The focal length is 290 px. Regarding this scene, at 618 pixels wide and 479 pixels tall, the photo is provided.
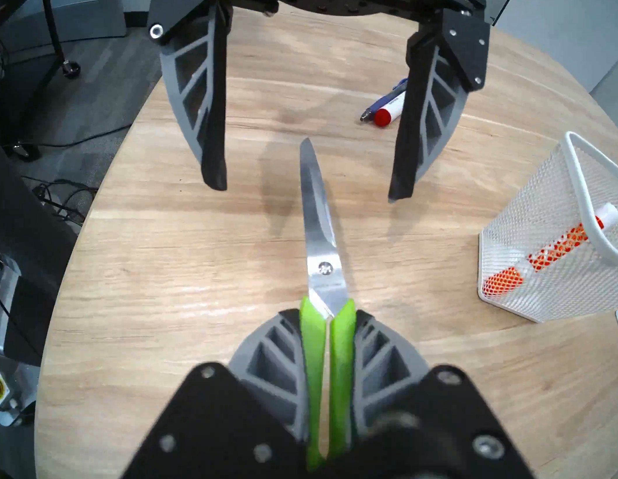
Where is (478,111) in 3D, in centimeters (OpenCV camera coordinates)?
(22.9, -17.4, 34.8)

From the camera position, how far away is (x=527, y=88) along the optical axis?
17.66 inches

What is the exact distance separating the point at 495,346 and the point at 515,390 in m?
0.035

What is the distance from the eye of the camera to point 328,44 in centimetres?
34.9

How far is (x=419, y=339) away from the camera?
182 mm

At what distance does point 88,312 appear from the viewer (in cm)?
15.3

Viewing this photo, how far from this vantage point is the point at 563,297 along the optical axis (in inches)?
6.19

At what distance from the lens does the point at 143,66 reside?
139.2 cm

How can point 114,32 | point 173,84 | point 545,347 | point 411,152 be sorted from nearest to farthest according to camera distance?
1. point 173,84
2. point 411,152
3. point 545,347
4. point 114,32

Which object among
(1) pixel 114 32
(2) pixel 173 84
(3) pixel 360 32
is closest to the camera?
(2) pixel 173 84

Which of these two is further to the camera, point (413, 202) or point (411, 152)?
point (413, 202)

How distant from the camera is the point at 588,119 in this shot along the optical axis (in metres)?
0.482

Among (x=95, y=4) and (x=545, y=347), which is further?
(x=95, y=4)

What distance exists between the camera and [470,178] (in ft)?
0.898

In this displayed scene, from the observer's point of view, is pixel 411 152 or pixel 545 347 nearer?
pixel 411 152

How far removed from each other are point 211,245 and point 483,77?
0.584 ft

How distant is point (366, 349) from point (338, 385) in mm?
19

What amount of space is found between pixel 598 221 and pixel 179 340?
11.62 inches

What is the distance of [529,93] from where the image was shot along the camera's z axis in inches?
17.18

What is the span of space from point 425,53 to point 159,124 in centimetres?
21.1

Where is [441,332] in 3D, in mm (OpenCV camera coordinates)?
(92, 65, 187)

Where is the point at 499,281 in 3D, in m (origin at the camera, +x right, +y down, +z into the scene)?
(0.135, 0.030, 0.184)

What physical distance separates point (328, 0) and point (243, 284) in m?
0.161
